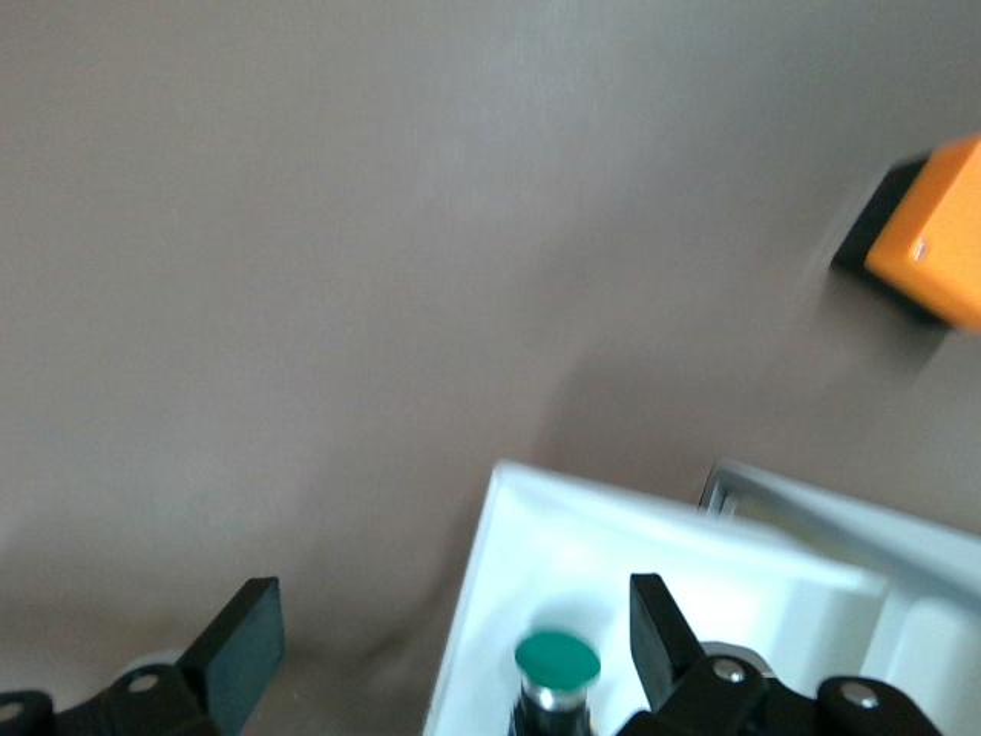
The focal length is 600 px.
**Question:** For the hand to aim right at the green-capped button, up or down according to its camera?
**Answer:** down

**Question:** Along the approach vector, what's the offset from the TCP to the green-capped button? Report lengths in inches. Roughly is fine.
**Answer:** about 3 inches

